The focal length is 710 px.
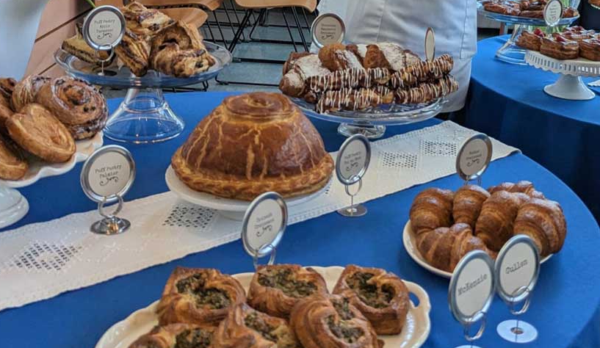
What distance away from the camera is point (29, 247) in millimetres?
1119

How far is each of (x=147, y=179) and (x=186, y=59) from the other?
279mm

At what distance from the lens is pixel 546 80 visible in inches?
89.2

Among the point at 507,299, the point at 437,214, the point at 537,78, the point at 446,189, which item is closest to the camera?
the point at 507,299

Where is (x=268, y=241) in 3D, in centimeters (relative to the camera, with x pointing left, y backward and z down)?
(5, -102, 10)

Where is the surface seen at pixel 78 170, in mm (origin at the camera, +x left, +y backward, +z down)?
(453, -1446, -7)

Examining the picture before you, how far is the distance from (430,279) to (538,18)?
1826 mm

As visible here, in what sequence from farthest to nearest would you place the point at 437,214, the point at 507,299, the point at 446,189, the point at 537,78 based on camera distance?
the point at 537,78 > the point at 446,189 > the point at 437,214 > the point at 507,299

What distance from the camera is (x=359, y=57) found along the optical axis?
168cm

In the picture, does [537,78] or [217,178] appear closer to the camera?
[217,178]

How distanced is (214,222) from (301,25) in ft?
17.5

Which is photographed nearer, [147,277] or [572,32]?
[147,277]

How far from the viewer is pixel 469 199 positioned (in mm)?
1153

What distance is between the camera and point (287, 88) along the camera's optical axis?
1.56 metres

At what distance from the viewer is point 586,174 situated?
186 centimetres

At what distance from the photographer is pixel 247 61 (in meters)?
5.25

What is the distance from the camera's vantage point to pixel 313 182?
3.94 feet

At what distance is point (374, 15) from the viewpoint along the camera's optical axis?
206cm

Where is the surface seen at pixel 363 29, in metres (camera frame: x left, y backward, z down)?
(-0.19, -2.10, -0.42)

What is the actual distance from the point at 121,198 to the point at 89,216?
0.07 meters

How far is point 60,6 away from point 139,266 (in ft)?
9.50

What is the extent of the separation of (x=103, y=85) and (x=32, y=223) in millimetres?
442

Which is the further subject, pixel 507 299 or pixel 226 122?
pixel 226 122
